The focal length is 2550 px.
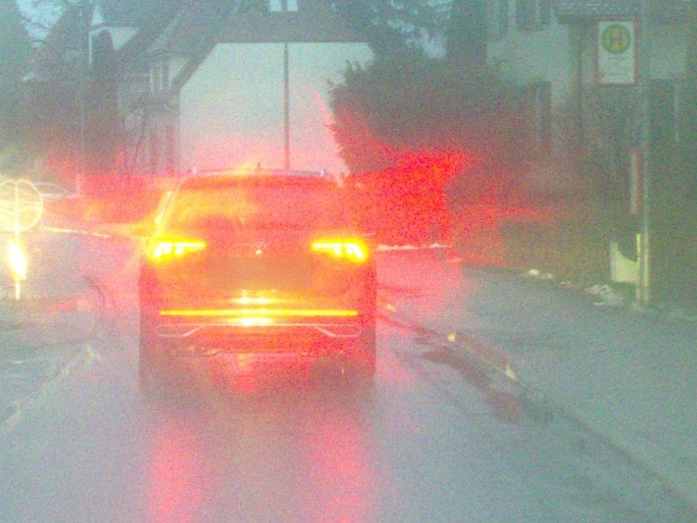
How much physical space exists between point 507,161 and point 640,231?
23.6 meters

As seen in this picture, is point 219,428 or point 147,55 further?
point 147,55

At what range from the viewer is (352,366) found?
725 inches

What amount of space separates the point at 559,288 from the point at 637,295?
5.56m

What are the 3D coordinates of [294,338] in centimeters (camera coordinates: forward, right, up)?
(1835, -38, -55)

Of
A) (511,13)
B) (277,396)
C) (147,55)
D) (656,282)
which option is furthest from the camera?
(511,13)

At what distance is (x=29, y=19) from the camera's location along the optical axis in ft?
77.7

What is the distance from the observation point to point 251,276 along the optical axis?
18.5 meters

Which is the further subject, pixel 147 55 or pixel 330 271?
pixel 147 55

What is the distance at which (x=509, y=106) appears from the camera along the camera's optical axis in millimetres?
52684

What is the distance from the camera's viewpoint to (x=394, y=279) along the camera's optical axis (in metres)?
18.4

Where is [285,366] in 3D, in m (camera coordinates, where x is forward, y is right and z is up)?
(18.36, -0.45, -0.75)

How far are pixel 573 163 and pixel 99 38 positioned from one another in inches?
1324

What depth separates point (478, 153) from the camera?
2067 inches

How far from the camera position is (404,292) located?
1853 centimetres

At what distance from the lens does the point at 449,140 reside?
52195 mm

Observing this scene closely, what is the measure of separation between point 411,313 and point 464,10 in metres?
41.7

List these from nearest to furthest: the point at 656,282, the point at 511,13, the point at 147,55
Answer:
the point at 147,55, the point at 656,282, the point at 511,13

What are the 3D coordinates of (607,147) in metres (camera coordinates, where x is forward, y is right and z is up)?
(55.34, 5.64, 2.46)

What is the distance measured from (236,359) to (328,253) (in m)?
1.01

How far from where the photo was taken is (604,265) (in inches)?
1288

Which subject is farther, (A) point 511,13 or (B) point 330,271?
(A) point 511,13

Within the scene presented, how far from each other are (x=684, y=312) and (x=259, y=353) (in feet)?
29.4
